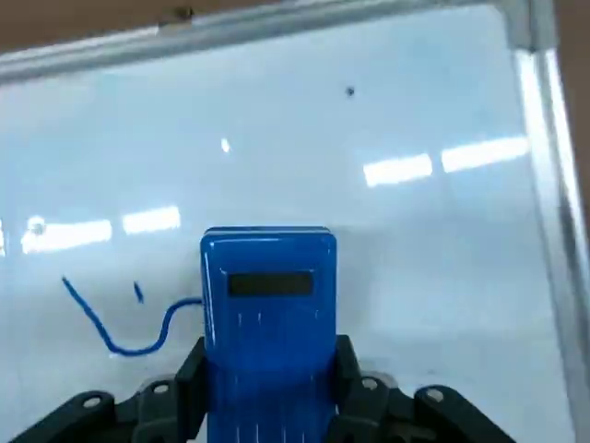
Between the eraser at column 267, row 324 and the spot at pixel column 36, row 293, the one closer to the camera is the eraser at column 267, row 324.
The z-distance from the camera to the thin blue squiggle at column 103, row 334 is 177 mm.
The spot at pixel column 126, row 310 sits 177 mm from the camera.
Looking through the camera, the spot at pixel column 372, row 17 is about 170 mm away.
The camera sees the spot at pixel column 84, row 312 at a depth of 178 mm.
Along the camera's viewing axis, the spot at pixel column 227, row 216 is 174 mm out.
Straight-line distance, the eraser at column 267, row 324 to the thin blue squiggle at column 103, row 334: 100 mm.
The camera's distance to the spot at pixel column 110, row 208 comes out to 178 mm.
